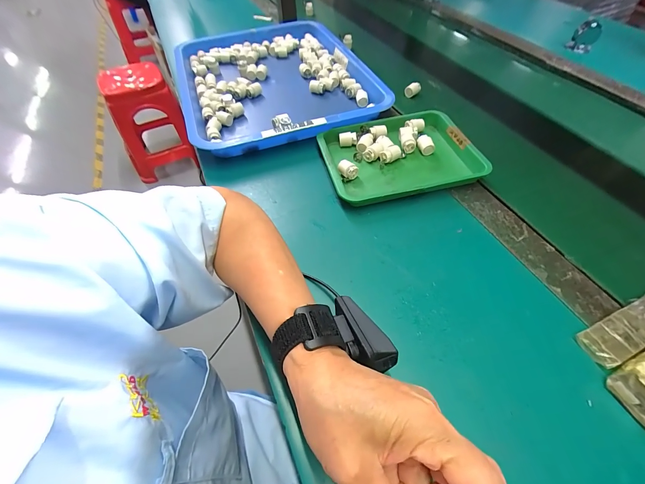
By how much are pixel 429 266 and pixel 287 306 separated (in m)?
0.192

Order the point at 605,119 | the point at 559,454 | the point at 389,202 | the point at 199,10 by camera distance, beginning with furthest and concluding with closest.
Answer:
the point at 199,10 → the point at 605,119 → the point at 389,202 → the point at 559,454

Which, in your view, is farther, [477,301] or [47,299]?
[477,301]

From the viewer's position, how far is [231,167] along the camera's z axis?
1.515 ft

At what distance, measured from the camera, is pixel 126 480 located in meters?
0.172

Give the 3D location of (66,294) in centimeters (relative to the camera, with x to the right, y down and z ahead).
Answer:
(-13.9, 2.8, 15.8)

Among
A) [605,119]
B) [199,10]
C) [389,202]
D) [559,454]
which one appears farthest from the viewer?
[199,10]

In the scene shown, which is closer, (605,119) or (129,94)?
(605,119)

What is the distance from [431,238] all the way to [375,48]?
0.634m

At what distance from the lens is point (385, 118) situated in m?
0.478

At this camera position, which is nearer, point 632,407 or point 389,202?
point 632,407

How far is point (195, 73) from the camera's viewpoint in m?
0.623

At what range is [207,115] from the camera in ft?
1.665

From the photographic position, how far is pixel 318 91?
0.550 meters

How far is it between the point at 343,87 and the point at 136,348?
0.537 m

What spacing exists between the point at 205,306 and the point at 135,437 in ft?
0.355

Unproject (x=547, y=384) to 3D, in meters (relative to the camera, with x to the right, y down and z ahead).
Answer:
(0.202, 0.128, 0.260)

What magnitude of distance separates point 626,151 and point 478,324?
0.789m

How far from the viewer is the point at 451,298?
312 mm

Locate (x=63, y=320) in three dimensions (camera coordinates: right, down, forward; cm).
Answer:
(-14.0, 4.2, 15.7)

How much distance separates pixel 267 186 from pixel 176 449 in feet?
1.074

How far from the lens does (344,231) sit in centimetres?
36.9

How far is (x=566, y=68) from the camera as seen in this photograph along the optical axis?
621 millimetres
